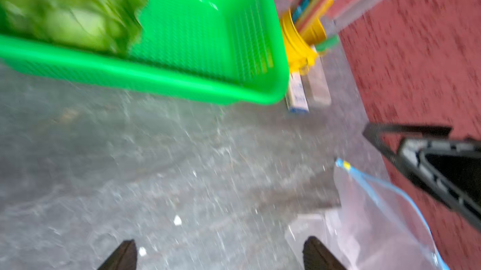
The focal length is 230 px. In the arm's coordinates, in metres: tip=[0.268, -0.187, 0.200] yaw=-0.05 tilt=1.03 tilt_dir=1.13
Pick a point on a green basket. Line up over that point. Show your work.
Green basket: at (209, 53)
Where the gripper would land: (122, 241)
Offset right in the picture ~ 0.093 m
Offset up in the picture ~ 0.273 m
Picture right, in the arm's axes = (cos(yaw), sin(yaw)) = (cos(-0.05), sin(-0.05)) = (0.999, -0.050)
Picture up, in the arm's axes = (-sin(yaw), cos(yaw)) = (0.050, 0.999)
Move = offset right * picture right + offset up * picture up = 0.093 * (0.999, -0.050) + 0.273 * (0.050, 0.999) = (0.107, 0.268) m
New position = tip + move = (0.268, -0.187) + (0.107, 0.268) = (0.375, 0.081) m
Distance to move = sqrt(0.107**2 + 0.268**2) = 0.289 m
Lined up before moving (within 0.02 m)? 0.289 >= 0.02, so no
